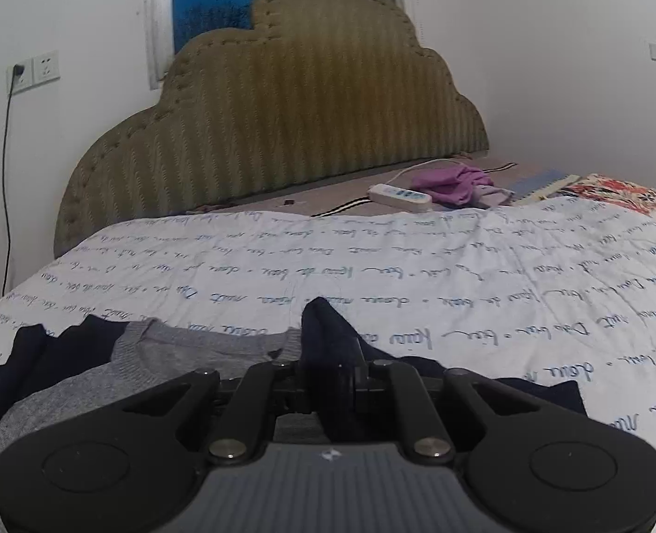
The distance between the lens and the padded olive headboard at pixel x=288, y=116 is 107.4 cm.
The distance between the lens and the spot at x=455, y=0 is 147.7 cm.
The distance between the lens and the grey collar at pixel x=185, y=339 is 32.3 cm.
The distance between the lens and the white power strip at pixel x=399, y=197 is 85.6 cm.
